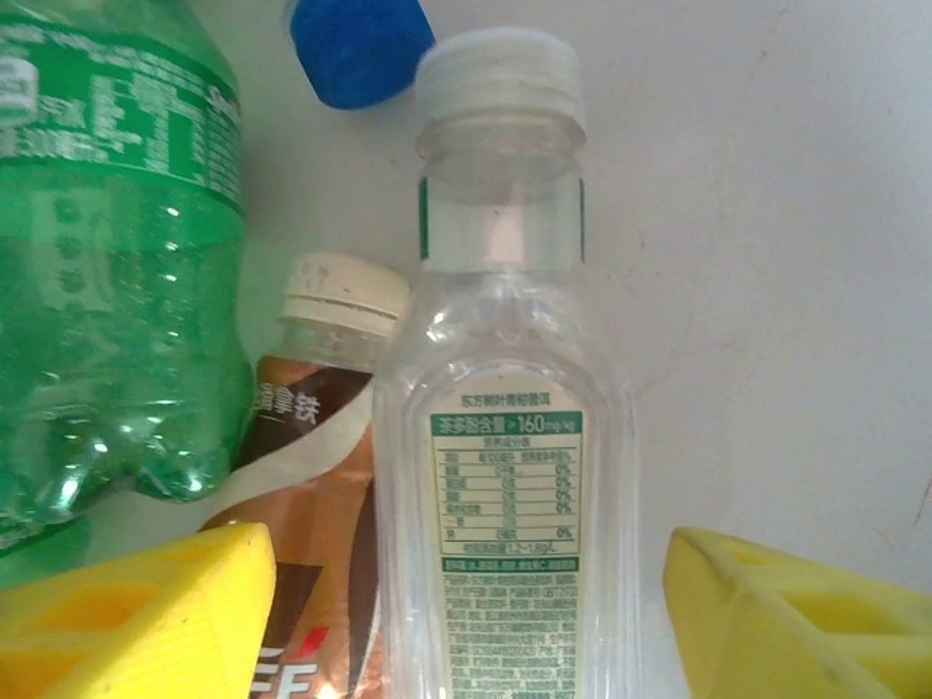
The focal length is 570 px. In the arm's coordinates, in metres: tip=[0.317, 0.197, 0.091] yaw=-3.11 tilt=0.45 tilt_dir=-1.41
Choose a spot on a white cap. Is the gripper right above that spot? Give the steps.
White cap: pixel (351, 291)
Going straight down, the gripper lands at: (476, 522)
Offset right in the image ≈ -0.032 m
Offset up in the image ≈ 0.046 m
Image right, in the arm's axes = (cos(yaw), sin(yaw)) = (cos(-3.11), sin(-3.11)) = (-1.000, -0.032)
Image up, in the arm's axes = (-sin(yaw), cos(yaw)) = (0.032, -1.000)
Move = offset right * image right + offset up * image up = -0.032 * (-1.000, -0.032) + 0.046 * (0.032, -1.000) = (0.033, -0.045) m
Target = tip + move = (0.317, 0.197) + (0.033, -0.045) = (0.350, 0.152) m
Distance to move = sqrt(0.033^2 + (-0.045)^2) = 0.056 m
Lined up (within 0.02 m)? 0.056 >= 0.02, so no
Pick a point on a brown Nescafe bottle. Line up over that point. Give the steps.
Brown Nescafe bottle: pixel (302, 472)
Going straight down, the gripper lands at: (476, 522)
Offset right in the image ≈ -0.041 m
Offset up in the image ≈ 0.004 m
Image right, in the arm's axes = (cos(yaw), sin(yaw)) = (cos(-3.11), sin(-3.11)) = (-1.000, -0.032)
Image up, in the arm's axes = (-sin(yaw), cos(yaw)) = (0.032, -1.000)
Move = offset right * image right + offset up * image up = -0.041 * (-1.000, -0.032) + 0.004 * (0.032, -1.000) = (0.041, -0.003) m
Target = tip + move = (0.317, 0.197) + (0.041, -0.003) = (0.358, 0.194) m
Distance to move = sqrt(0.041^2 + (-0.003)^2) = 0.041 m
Lined up to begin with (within 0.02 m)? 0.041 >= 0.02, so no
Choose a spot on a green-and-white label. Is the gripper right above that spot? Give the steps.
Green-and-white label: pixel (510, 436)
Going straight down, the gripper lands at: (476, 522)
Offset right in the image ≈ 0.007 m
Offset up in the image ≈ 0.017 m
Image right, in the arm's axes = (cos(yaw), sin(yaw)) = (cos(-3.11), sin(-3.11)) = (-1.000, -0.032)
Image up, in the arm's axes = (-sin(yaw), cos(yaw)) = (0.032, -1.000)
Move = offset right * image right + offset up * image up = 0.007 * (-1.000, -0.032) + 0.017 * (0.032, -1.000) = (-0.006, -0.017) m
Target = tip + move = (0.317, 0.197) + (-0.006, -0.017) = (0.311, 0.180) m
Distance to move = sqrt((-0.006)^2 + (-0.017)^2) = 0.018 m
Lined up (within 0.02 m)? 0.018 < 0.02, so yes
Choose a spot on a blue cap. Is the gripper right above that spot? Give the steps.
Blue cap: pixel (360, 50)
Going straight down, the gripper lands at: (476, 522)
Offset right in the image ≈ -0.028 m
Offset up in the image ≈ 0.103 m
Image right, in the arm's axes = (cos(yaw), sin(yaw)) = (cos(-3.11), sin(-3.11)) = (-1.000, -0.032)
Image up, in the arm's axes = (-sin(yaw), cos(yaw)) = (0.032, -1.000)
Move = offset right * image right + offset up * image up = -0.028 * (-1.000, -0.032) + 0.103 * (0.032, -1.000) = (0.031, -0.102) m
Target = tip + move = (0.317, 0.197) + (0.031, -0.102) = (0.348, 0.095) m
Distance to move = sqrt(0.031^2 + (-0.102)^2) = 0.107 m
Lined up (within 0.02 m)? 0.107 >= 0.02, so no
